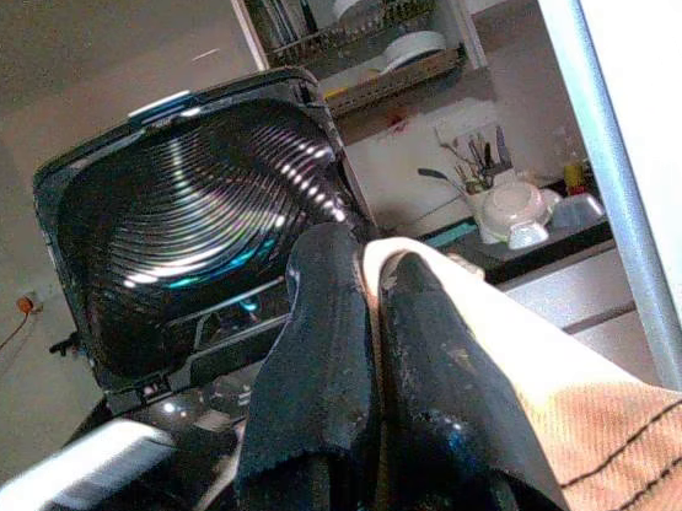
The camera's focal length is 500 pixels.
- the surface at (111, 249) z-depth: 724 mm
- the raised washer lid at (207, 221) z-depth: 710 mm
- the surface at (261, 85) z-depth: 705 mm
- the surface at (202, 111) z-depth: 690 mm
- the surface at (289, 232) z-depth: 709 mm
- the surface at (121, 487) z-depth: 146 mm
